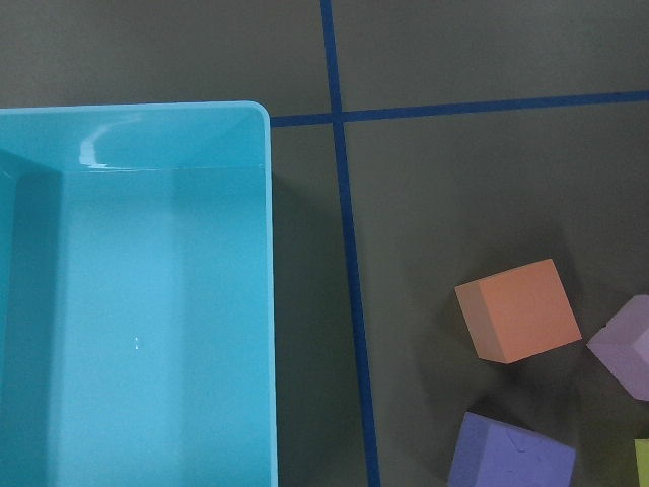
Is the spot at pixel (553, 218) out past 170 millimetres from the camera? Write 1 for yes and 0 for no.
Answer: 1
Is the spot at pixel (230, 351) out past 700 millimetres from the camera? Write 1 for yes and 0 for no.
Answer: 0
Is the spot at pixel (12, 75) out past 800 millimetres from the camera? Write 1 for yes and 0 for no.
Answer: 0
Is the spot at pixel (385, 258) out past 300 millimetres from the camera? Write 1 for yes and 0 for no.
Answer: 1
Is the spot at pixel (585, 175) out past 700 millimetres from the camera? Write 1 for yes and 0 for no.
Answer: 0
